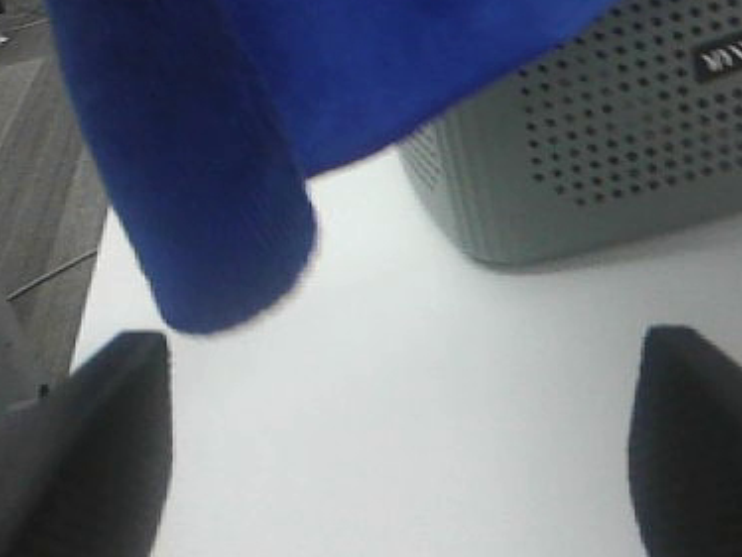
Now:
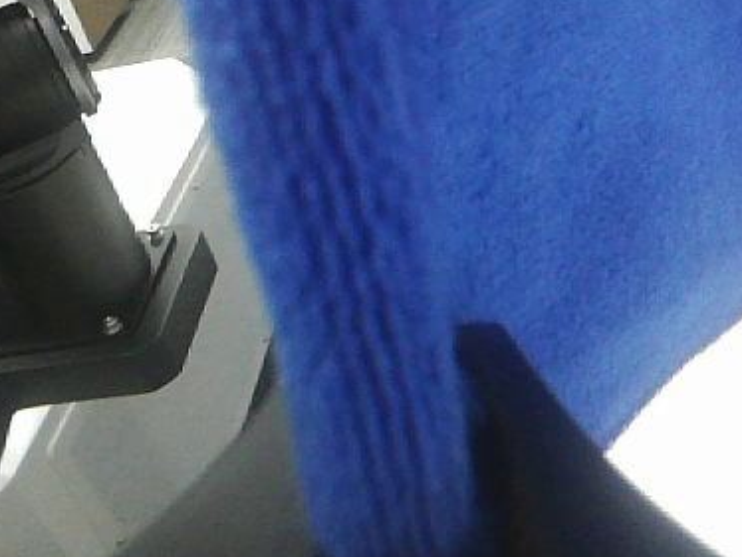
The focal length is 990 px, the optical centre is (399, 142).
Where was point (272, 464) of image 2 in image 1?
on the gripper
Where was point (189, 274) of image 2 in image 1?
out of view
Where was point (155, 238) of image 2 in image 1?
out of view
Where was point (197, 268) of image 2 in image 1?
out of view
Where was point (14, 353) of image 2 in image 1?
out of view
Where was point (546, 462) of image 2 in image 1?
on the gripper
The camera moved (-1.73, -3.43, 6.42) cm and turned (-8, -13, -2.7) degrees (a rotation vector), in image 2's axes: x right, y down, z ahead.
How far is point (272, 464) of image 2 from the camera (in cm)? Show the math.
In image 1: it moves with the camera, so can't triangulate
Estimated depth ~ 8.4 cm
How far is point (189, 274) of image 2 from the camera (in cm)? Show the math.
In image 1: out of view, so can't triangulate
Estimated depth ~ 51.7 cm
